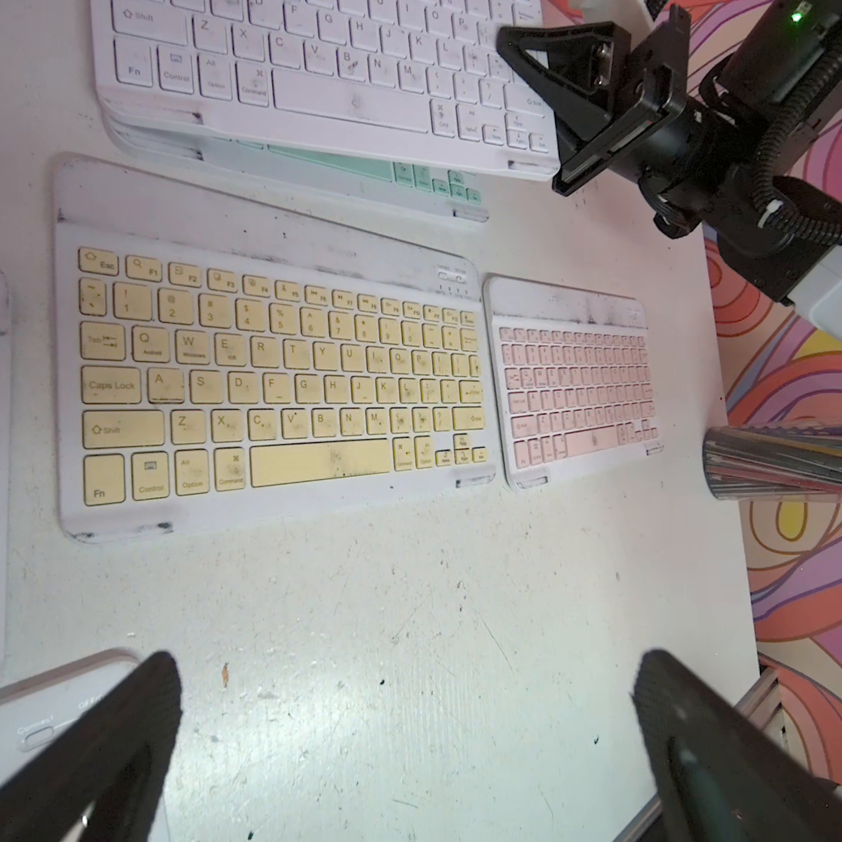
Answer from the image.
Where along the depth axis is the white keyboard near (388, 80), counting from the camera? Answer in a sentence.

The estimated depth of the white keyboard near (388, 80) from the camera is 25.7 centimeters.

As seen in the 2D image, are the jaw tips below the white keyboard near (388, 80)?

Yes.

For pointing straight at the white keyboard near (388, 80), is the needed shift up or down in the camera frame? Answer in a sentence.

For the jaws to point directly at the white keyboard near (388, 80), the camera frame direction is up.

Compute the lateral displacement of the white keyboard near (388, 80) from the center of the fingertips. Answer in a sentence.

Lining my fingers up with the white keyboard near (388, 80) takes a sideways move of 1.0 centimeters left.

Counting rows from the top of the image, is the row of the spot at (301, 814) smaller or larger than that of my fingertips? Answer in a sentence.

The row number is larger for the spot at (301, 814).

